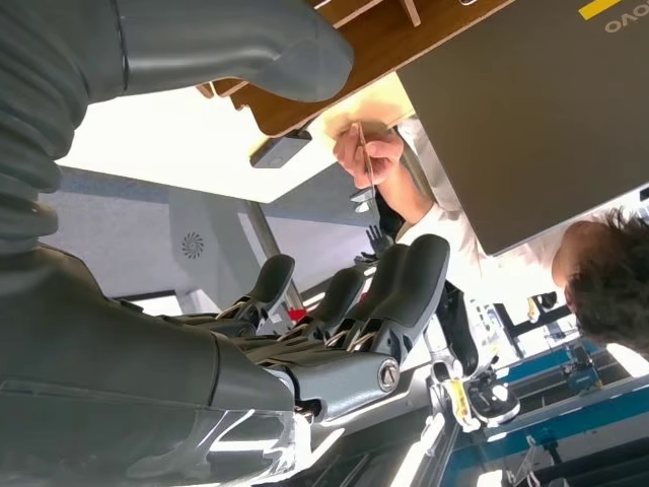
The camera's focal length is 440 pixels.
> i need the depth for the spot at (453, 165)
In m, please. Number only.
0.333
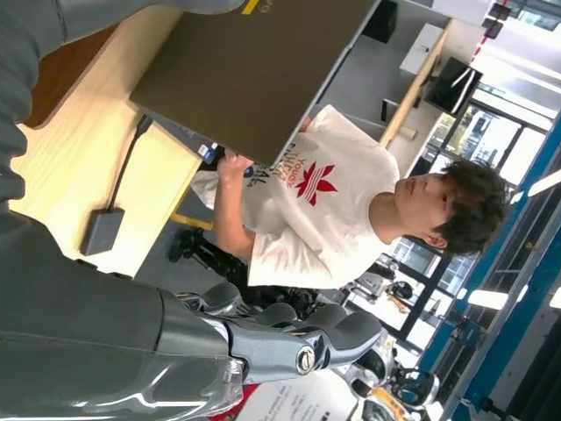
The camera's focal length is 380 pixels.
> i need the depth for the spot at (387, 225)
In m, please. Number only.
0.932
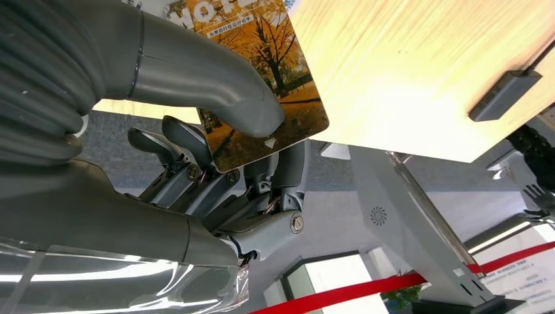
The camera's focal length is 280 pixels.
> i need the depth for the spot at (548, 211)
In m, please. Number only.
1.439
